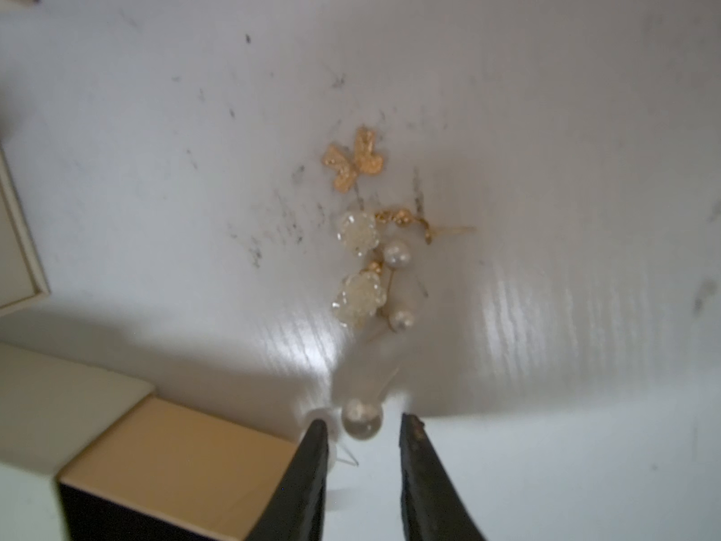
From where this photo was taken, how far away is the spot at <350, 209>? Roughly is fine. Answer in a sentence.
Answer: Measured from the camera, the spot at <350, 209> is 3 inches away.
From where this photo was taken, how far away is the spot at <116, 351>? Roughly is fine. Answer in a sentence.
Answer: Measured from the camera, the spot at <116, 351> is 4 inches away.
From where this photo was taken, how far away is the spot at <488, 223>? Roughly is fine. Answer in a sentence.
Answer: Measured from the camera, the spot at <488, 223> is 3 inches away.
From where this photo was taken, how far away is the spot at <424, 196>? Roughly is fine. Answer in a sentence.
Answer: Measured from the camera, the spot at <424, 196> is 3 inches away.
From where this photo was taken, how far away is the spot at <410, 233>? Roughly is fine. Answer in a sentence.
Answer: Measured from the camera, the spot at <410, 233> is 3 inches away.
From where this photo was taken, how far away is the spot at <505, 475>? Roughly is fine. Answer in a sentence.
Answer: Measured from the camera, the spot at <505, 475> is 4 inches away.
